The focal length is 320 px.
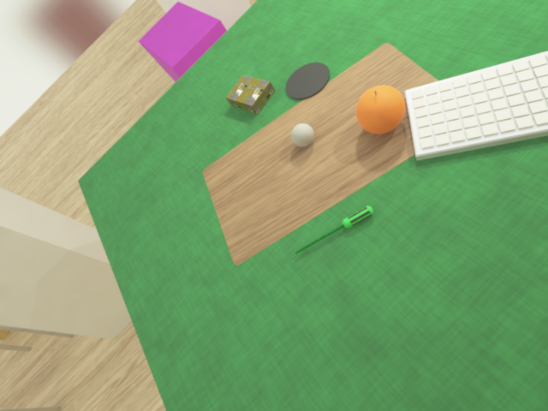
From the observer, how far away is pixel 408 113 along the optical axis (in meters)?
0.50

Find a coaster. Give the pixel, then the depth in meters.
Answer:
(307,80), 0.646 meters

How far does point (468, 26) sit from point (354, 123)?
245 mm

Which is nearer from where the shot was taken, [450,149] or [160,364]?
[450,149]

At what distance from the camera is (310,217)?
0.51 meters

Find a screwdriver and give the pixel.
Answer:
[346,223]

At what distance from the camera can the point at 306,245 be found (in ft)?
1.58

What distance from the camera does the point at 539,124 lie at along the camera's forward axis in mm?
406

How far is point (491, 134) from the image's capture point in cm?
42.7

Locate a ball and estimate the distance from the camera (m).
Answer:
(302, 134), 0.547 m

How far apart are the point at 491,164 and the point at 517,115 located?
2.82 inches

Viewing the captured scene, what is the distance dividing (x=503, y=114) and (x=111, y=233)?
0.74m

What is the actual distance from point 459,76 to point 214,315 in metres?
0.52

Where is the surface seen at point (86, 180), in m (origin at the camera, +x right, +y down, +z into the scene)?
(-0.500, -0.067, 0.861)

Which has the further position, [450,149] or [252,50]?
[252,50]

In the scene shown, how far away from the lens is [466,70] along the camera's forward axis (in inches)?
19.86

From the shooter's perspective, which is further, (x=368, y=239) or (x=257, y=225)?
(x=257, y=225)

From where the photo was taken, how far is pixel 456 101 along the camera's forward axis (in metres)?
0.47

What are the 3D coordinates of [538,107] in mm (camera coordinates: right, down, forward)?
(338, -126, 415)

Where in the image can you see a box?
(250, 94)

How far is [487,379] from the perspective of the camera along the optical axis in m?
0.33
